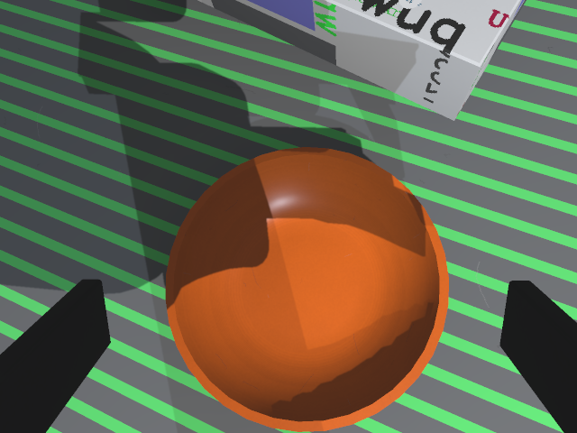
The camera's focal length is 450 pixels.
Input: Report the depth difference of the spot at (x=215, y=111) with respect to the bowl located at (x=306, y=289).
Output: By about 32 mm.
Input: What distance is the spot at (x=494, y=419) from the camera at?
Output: Somewhere near 155 mm.
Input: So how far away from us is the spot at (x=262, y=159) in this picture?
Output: Roughly 169 mm.
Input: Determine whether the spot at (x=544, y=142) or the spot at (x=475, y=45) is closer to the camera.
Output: I'd say the spot at (x=475, y=45).
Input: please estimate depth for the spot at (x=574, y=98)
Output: Roughly 186 mm.
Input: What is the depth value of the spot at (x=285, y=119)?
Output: Looks like 199 mm.
